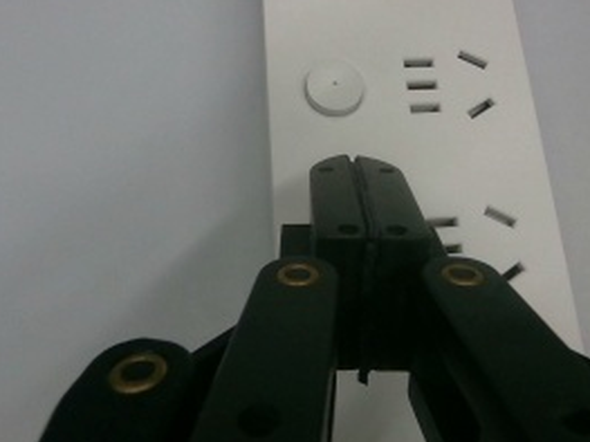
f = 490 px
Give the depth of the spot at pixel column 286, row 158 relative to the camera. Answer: Approx. 11.7 centimeters
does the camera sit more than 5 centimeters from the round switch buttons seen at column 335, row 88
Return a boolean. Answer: True
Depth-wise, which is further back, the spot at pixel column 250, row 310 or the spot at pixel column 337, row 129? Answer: The spot at pixel column 337, row 129
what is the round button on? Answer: the round button is on the white power strip.
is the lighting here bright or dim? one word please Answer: dim
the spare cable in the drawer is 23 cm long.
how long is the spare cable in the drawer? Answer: the spare cable in the drawer is 23 cm long.
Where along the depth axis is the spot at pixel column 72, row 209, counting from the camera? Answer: Approx. 14.5 centimeters
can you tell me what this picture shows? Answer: a black robot gripper with its jaws closed is over a white power strip with a round button and several socket slots, on a plain pale surface.
